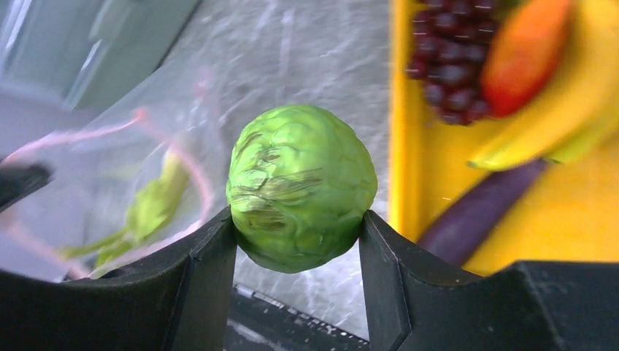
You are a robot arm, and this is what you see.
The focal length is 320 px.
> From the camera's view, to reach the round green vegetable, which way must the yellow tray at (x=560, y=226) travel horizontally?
left
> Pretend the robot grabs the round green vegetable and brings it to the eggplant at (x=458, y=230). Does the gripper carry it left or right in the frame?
right
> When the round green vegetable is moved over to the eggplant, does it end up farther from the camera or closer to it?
farther
